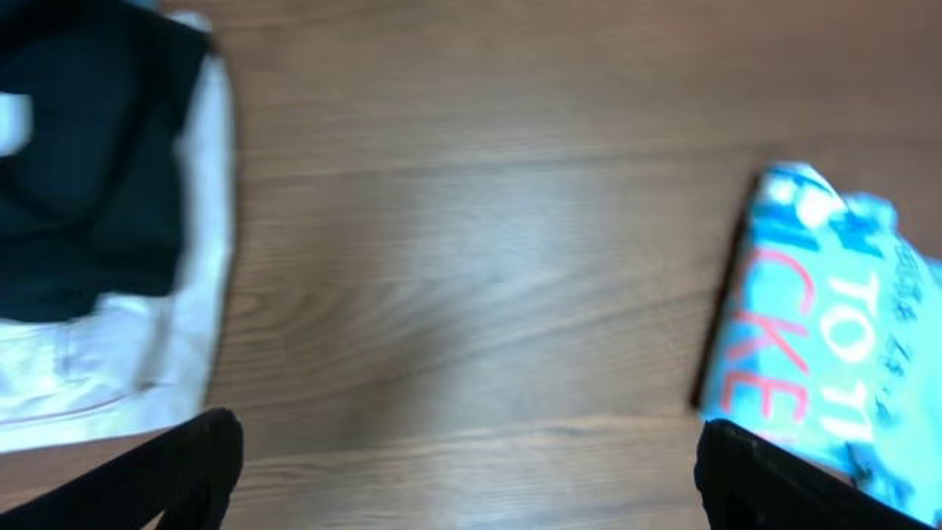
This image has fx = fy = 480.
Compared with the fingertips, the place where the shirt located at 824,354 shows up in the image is higher.
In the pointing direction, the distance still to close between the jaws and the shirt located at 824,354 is 227 mm.
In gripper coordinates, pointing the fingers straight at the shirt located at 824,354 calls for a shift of 271 mm to the right and 148 mm down.
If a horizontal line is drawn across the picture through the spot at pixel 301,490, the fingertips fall above it.
